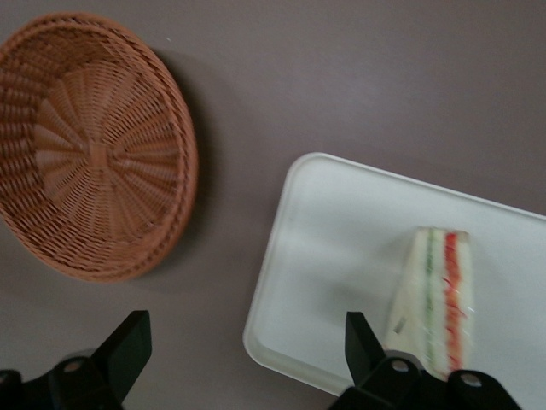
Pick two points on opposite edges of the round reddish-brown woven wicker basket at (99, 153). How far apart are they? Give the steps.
Real size ≈ 28.4 cm
Edge pixels: (98, 16), (98, 280)
Size in pixels = 280 - 16 = 264 px
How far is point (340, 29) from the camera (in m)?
0.327
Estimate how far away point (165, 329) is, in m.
0.443
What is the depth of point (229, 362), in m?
0.428
